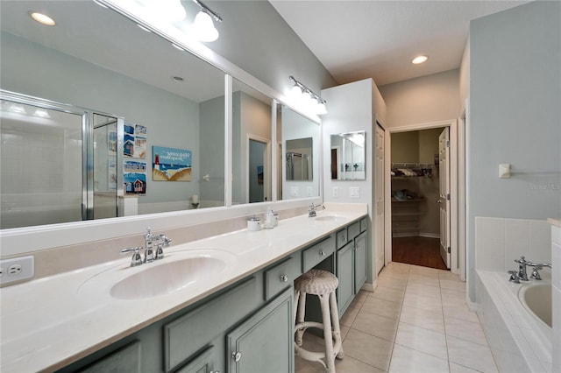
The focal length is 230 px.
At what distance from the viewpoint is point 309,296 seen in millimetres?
1752

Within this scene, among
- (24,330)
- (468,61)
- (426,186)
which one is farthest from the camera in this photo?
(426,186)

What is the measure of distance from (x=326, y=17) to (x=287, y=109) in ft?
2.83

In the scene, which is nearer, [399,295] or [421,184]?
[399,295]

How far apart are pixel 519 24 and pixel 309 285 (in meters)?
2.74

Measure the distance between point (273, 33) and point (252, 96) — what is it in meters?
0.65

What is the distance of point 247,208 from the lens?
1619 mm

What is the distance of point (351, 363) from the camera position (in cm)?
147

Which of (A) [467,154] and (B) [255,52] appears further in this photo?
(A) [467,154]

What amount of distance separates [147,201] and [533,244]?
282 centimetres

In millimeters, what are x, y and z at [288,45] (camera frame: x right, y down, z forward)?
(79, -1339, 2139)

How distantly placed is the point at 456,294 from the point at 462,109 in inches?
80.0

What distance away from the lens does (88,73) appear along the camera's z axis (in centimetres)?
90

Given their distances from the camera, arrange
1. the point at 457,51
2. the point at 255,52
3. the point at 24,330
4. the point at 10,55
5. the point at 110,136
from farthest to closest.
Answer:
1. the point at 457,51
2. the point at 255,52
3. the point at 110,136
4. the point at 10,55
5. the point at 24,330

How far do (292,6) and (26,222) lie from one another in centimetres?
221

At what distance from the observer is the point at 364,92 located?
8.16 feet

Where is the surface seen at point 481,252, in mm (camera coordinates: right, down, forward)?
(1796, 591, 2018)

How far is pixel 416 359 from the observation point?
150cm

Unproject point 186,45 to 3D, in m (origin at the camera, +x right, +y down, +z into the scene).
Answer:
(-0.51, -0.77, 1.22)

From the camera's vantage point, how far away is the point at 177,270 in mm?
946

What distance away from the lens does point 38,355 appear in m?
0.39

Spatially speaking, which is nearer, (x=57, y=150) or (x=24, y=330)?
(x=24, y=330)

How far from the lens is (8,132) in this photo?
0.73 meters
